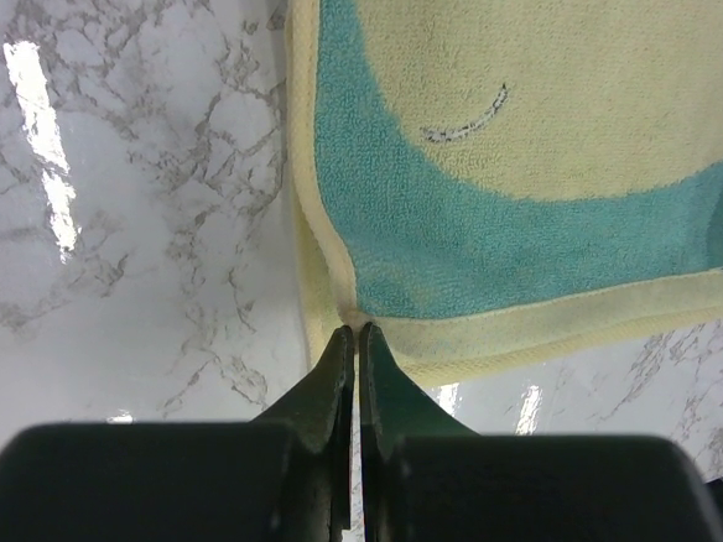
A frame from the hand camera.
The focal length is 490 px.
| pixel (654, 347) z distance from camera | 24.9 cm. |
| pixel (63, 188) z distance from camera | 12.4 cm. |
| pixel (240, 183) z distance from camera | 14.0 cm. |
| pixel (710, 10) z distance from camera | 16.4 cm. |
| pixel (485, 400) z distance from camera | 21.9 cm. |
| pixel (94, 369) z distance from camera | 14.8 cm. |
